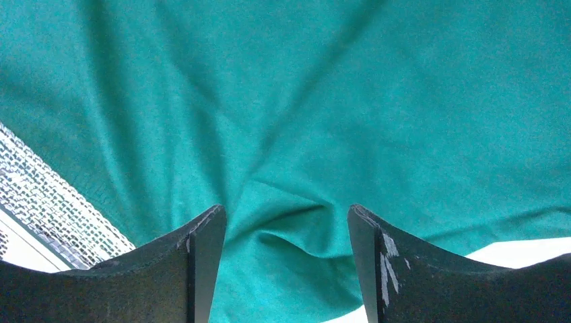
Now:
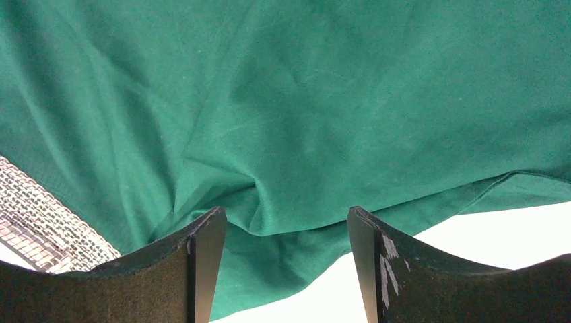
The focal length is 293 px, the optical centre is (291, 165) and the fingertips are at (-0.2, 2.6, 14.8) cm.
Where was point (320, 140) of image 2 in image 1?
[387, 171]
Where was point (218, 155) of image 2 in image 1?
[284, 177]
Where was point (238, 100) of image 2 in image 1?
[311, 128]
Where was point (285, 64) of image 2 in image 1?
[362, 101]
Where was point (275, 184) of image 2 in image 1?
[343, 208]
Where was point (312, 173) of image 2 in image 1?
[378, 201]
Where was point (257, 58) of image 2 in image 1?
[336, 92]
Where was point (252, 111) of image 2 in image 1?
[327, 140]
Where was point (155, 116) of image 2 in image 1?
[221, 136]
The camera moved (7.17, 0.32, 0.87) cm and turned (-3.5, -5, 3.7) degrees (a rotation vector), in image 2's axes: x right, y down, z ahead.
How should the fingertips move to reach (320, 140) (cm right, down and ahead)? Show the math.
Match in image 1: (387, 171)
Lens distortion: small
With the camera's turn undone = (387, 171) rotated by (3.5, 5, -3.7) degrees = (416, 146)
Disparity in x = 416 - 320 = 96 px
Pixels from centre = 416 - 291 = 125 px
Depth = (focal length * move right - pixels from centre * move ahead) / disparity = (293 * 7.17 - 125 * 0.87) / 96 = (2100.81 - 108.75) / 96 = 1992.06 / 96 = 20.8 cm
Right of the camera = (x - centre x) * depth / focal length = (320 - 291) * 20.8 / 293 = 2.1 cm
Down from the camera = (y - centre y) * depth / focal length = (140 - 165) * 20.8 / 293 = -1.8 cm
Offset = (right, down, depth) - fingertips = (2.1, -1.8, 20.8) - (-0.2, 2.6, 14.8) = (2.3, -4.4, 6.0) cm
Between the fingers? no
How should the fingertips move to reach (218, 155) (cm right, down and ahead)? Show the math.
Match in image 1: (284, 177)
Lens distortion: small
With the camera's turn undone = (284, 177) rotated by (3.5, 5, -3.7) degrees = (310, 159)
Disparity in x = 310 - 218 = 92 px
Pixels from centre = 310 - 291 = 19 px
Depth = (focal length * move right - pixels from centre * move ahead) / disparity = (293 * 7.17 - 19 * 0.87) / 92 = (2100.81 - 16.53) / 92 = 2084.28 / 92 = 22.7 cm
Right of the camera = (x - centre x) * depth / focal length = (218 - 291) * 22.7 / 293 = -5.7 cm
Down from the camera = (y - centre y) * depth / focal length = (155 - 165) * 22.7 / 293 = -0.8 cm
Offset = (right, down, depth) - fingertips = (-5.7, -0.8, 22.7) - (-0.2, 2.6, 14.8) = (-5.5, -3.4, 7.9) cm
Between the fingers? no
